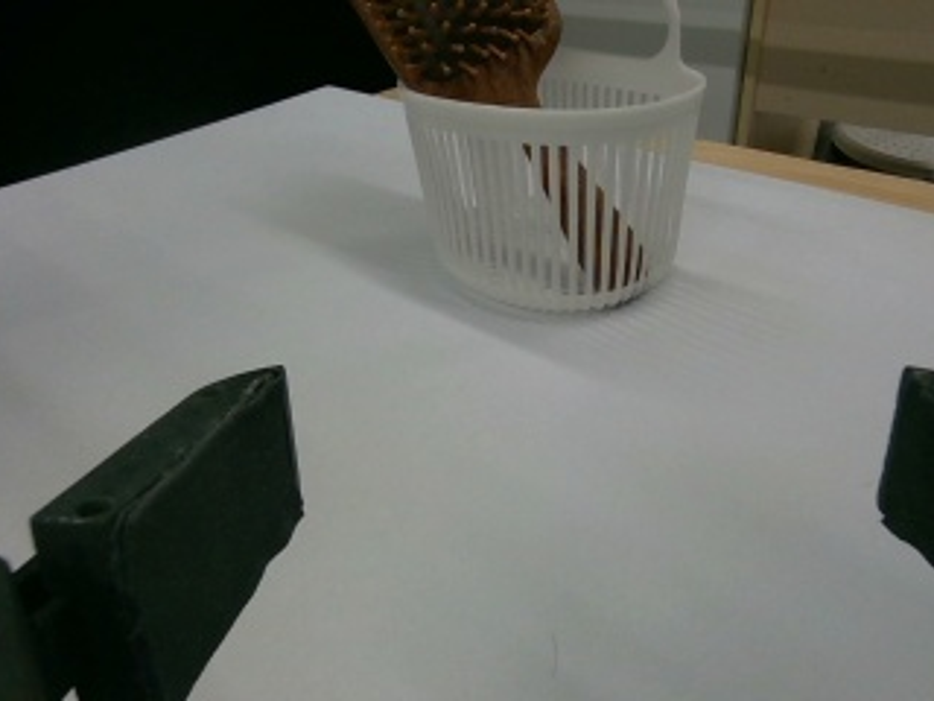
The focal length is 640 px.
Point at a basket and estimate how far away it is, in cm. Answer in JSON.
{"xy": [556, 182], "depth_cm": 25.4}
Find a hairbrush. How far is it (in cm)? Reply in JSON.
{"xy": [468, 51], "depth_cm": 27.6}
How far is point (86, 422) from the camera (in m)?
0.257
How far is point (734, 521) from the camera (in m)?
0.201
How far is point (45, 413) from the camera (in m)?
0.263
